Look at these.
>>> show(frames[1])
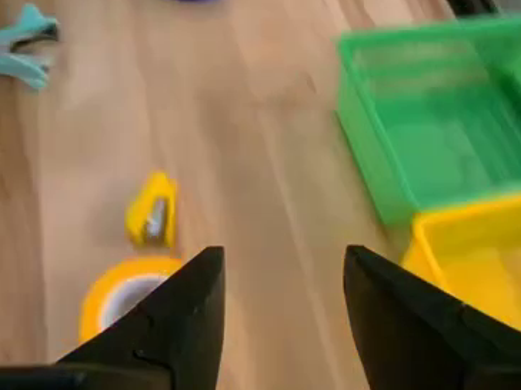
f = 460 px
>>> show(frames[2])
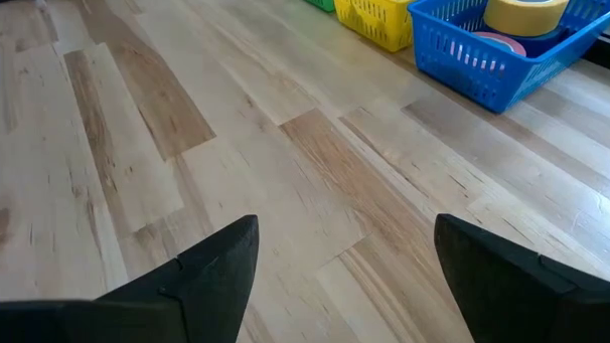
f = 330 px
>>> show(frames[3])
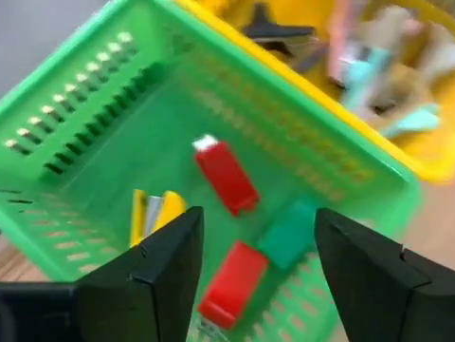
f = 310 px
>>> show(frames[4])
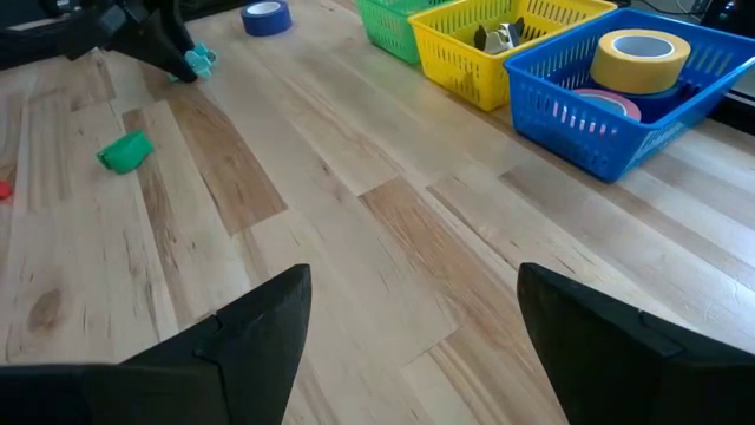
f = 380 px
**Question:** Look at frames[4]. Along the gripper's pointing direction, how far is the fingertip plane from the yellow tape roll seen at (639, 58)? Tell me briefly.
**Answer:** That'd be 0.199 m.

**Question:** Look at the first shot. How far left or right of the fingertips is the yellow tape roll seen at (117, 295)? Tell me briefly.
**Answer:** It's 0.071 m left.

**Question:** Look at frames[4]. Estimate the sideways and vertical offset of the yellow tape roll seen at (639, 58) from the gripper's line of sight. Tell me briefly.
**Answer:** About 0.173 m right and 0.064 m up.

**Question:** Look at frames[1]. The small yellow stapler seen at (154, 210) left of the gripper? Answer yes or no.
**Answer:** Yes.

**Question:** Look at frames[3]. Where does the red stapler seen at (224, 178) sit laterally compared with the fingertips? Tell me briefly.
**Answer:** 0.015 m left, roughly.

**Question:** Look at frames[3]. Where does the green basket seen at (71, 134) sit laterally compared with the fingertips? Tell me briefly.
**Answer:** About 0.091 m left.

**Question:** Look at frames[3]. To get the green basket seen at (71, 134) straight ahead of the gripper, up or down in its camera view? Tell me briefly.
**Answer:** Up.

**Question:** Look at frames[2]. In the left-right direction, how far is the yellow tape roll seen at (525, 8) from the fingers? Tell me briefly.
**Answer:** 0.156 m right to line up with the yellow tape roll seen at (525, 8).

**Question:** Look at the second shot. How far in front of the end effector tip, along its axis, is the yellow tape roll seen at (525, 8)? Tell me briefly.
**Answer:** Looks like 0.198 m.

